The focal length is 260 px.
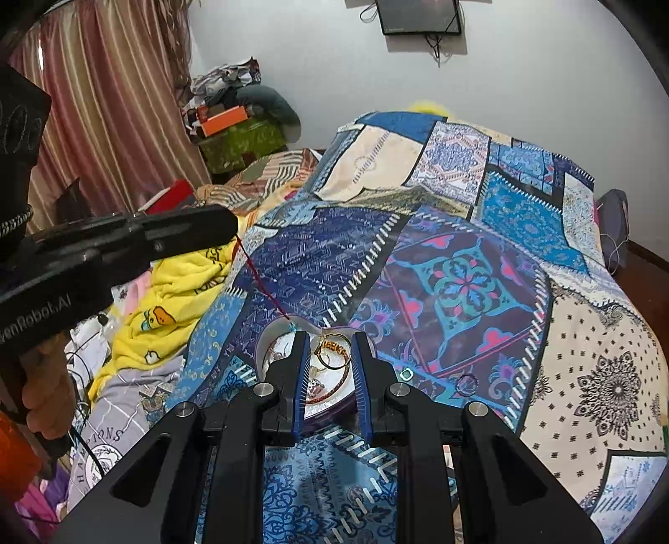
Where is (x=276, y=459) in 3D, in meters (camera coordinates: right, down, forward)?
(-0.038, 0.142, 0.162)

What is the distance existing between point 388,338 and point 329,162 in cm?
48.0

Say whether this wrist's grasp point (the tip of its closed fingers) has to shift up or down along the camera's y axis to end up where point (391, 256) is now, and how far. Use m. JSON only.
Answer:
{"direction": "up", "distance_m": 0.060}

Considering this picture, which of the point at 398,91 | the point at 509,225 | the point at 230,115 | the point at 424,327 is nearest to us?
the point at 424,327

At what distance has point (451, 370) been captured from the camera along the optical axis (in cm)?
20.0

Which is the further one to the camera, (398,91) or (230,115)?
(230,115)

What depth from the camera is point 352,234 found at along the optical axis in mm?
310

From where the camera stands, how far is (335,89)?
124.6 centimetres

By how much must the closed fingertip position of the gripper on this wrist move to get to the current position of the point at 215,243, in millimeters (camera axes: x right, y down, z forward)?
(-50, -51, -23)

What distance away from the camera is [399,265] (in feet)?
0.893

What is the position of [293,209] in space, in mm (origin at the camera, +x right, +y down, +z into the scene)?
(-58, -121, 448)

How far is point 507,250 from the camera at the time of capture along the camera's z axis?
0.260 meters

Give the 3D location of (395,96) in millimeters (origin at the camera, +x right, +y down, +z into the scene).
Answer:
(381, -981, 1123)

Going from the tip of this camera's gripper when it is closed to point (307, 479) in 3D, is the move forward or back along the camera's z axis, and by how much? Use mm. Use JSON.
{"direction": "forward", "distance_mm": 19}

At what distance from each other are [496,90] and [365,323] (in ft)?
4.470

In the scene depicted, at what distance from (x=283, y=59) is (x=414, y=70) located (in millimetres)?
836

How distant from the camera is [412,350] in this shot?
22.1 cm

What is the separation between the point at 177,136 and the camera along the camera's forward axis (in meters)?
1.386

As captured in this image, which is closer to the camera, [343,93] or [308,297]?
[308,297]

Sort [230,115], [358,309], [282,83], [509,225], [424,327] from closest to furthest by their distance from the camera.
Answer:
[424,327]
[358,309]
[509,225]
[230,115]
[282,83]

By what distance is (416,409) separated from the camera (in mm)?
66

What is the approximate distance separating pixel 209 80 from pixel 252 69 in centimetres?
29.4

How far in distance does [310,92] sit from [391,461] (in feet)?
5.767

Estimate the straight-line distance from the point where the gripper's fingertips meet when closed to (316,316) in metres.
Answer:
0.129

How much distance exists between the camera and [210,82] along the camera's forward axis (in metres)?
1.194

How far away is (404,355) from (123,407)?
49.2cm

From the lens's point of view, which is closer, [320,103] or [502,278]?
[502,278]
